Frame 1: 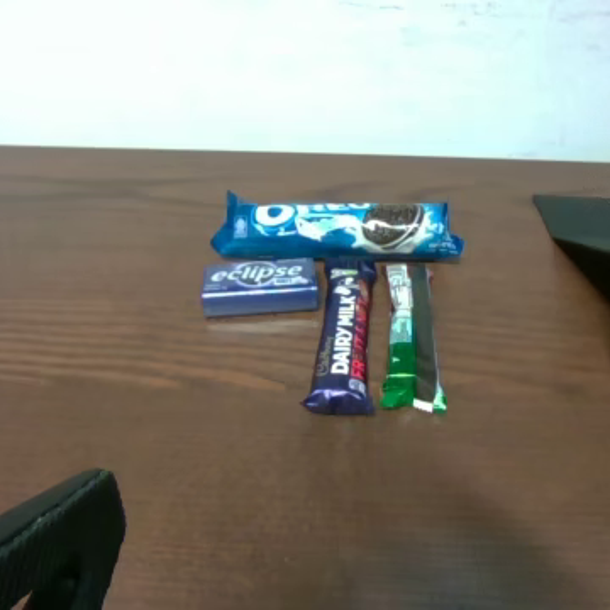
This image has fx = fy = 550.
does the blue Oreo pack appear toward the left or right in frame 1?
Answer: right
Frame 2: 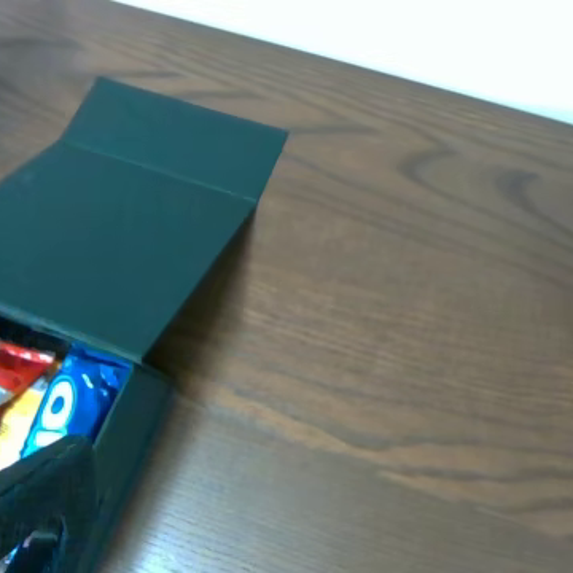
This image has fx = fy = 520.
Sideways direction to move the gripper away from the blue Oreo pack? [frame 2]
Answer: right
